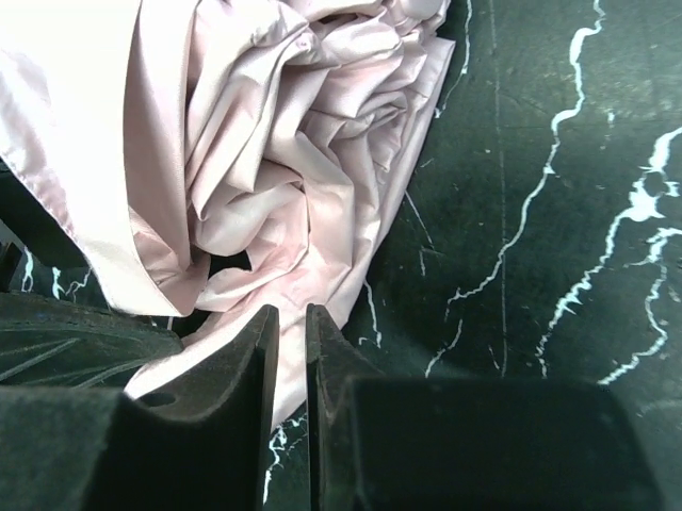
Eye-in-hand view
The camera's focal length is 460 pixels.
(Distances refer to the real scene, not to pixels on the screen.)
The distance separating the spot at pixel (87,322) and the spot at pixel (404,226) is roughly 12.0cm.
The distance from the camera to the spot at pixel (76,88) is 11.3cm.
From the lens, the spot at pixel (87,322) is about 15.1cm away.
